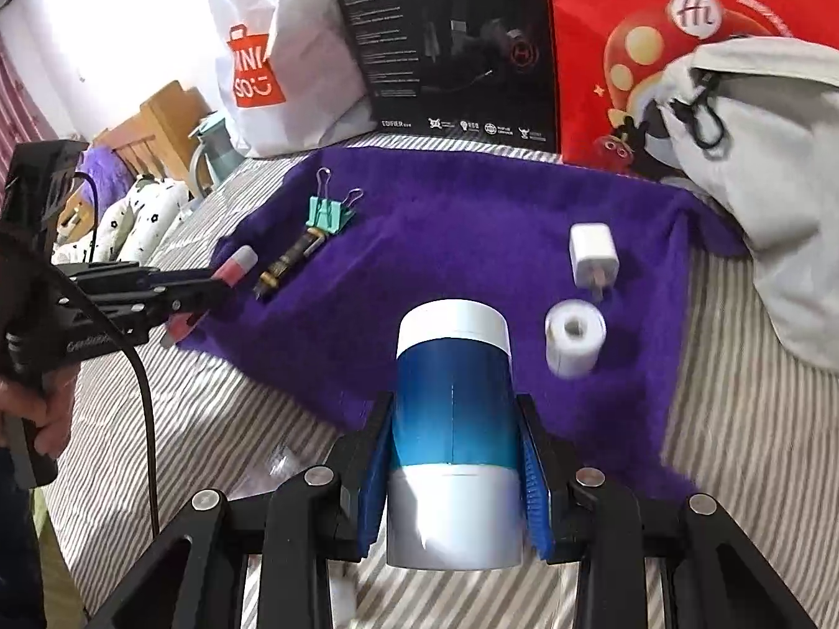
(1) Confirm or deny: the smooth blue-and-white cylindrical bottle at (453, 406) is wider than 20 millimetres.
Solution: yes
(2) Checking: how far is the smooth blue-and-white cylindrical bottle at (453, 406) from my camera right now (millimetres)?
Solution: 93 millimetres
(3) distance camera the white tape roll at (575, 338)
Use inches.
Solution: 7.1 inches
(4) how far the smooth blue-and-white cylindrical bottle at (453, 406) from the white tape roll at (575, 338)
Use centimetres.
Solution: 10.5 centimetres
